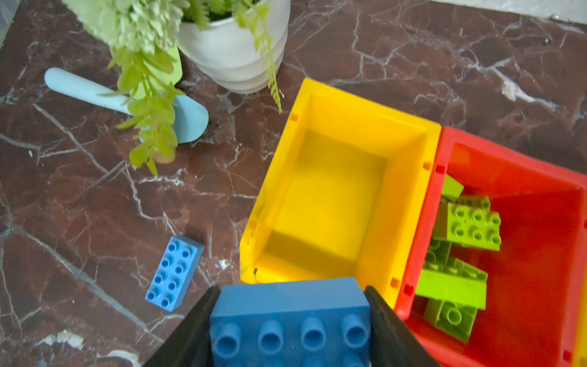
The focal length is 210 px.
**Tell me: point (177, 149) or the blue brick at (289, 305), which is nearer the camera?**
blue brick at (289, 305)

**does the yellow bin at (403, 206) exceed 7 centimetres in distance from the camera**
Yep

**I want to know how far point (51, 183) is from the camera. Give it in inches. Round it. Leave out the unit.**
10

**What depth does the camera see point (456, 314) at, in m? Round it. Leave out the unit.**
0.20

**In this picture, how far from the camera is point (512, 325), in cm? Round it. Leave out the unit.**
17

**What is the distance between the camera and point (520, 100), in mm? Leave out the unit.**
248

